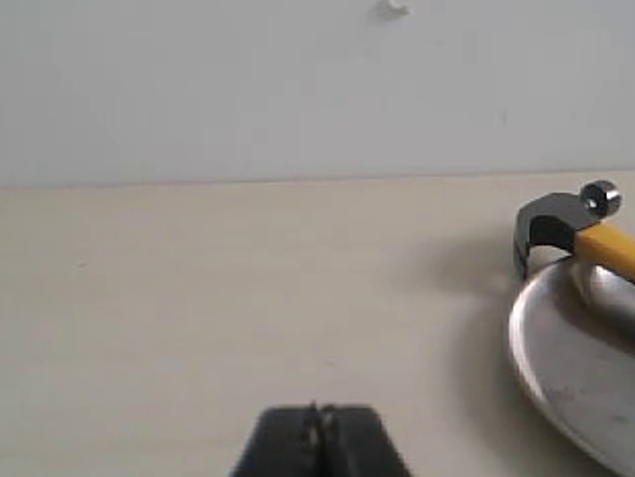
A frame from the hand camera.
quick q: the spot at x=362, y=96 under 40 centimeters from the cam? Write 1 for yes and 0 for no. Answer: 0
Distance of the spot at x=451, y=175 from the lens (centimetres)? No need to be exact. Just the number. Answer: 73
Which is further into the scene, the spot at x=185, y=21 or the spot at x=485, y=352? Answer: spot at x=185, y=21
Between the spot at x=347, y=388 and the spot at x=226, y=11, which is further from where the shot was taken? Answer: spot at x=226, y=11
Give me the range from the camera to the spot at x=494, y=45. (in centimetres) No need to be exact. Just the number. Answer: 68
